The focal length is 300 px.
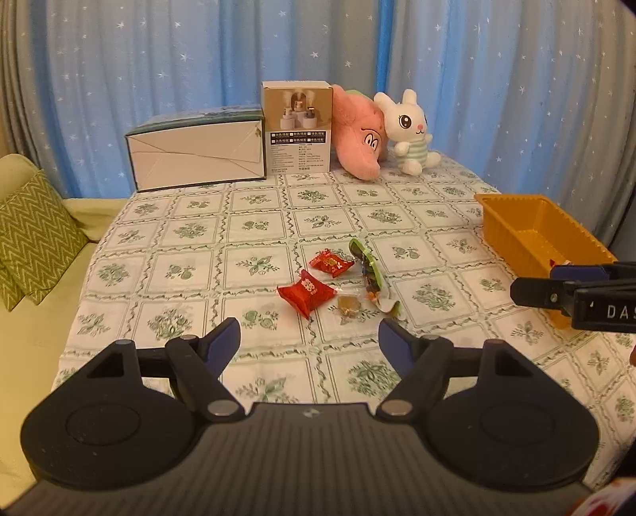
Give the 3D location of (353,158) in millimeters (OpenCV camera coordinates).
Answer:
(85, -181, 556)

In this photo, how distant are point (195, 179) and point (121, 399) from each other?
0.538m

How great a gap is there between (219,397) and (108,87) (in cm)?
111.7

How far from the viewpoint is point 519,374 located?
2.61 inches

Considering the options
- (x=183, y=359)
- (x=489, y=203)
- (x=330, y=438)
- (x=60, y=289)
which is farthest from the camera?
(x=60, y=289)

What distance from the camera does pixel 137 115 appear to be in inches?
31.11

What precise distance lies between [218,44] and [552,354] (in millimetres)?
1007

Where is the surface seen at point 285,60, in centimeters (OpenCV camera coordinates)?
(-7.0, -52.8, 70.3)

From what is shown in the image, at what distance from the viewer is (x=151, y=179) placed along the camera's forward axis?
510mm

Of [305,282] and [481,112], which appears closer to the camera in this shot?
[305,282]

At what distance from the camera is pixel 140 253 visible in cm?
37.1

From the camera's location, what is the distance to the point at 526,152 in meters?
0.751

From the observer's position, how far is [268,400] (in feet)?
0.749

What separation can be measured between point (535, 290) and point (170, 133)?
57.0 cm

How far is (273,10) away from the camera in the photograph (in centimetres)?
60.1

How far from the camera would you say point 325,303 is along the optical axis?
0.320 m

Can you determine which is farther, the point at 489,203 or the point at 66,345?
the point at 489,203
